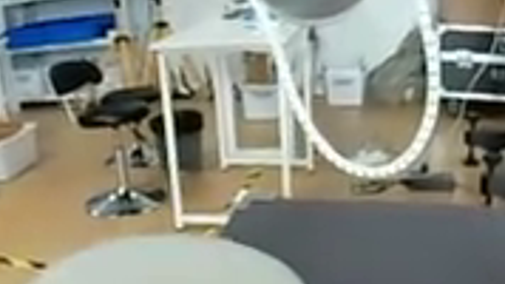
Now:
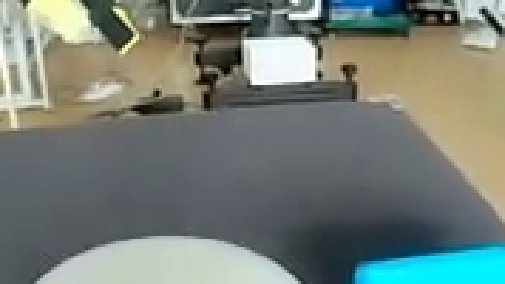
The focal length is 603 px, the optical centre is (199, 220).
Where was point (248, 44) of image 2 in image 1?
out of view
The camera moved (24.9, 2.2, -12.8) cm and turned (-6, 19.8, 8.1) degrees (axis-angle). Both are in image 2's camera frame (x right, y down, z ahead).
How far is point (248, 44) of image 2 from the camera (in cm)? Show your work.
Match in image 1: out of view, so can't triangulate
Depth by eye ≈ 260.0 cm
